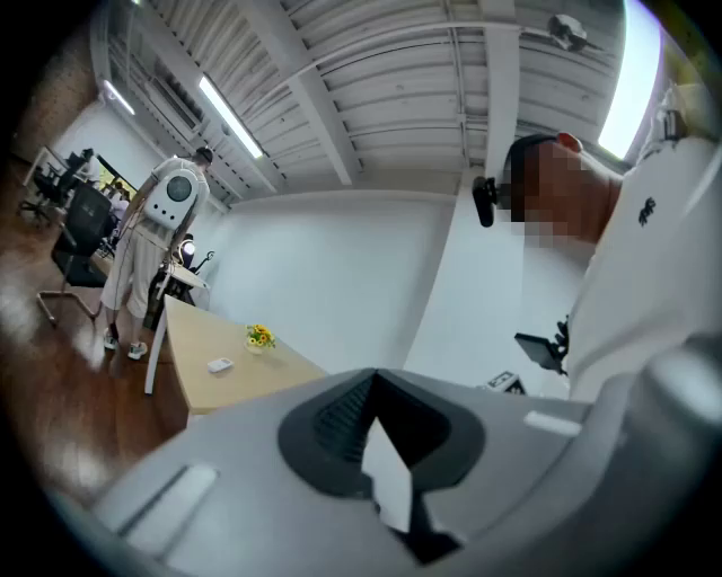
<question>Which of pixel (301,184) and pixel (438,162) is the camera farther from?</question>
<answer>Pixel (301,184).</answer>
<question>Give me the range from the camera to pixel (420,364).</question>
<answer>0.85 m.</answer>
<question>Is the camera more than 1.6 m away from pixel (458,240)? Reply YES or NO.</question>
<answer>NO.</answer>
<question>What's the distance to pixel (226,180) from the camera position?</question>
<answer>2.78 m.</answer>
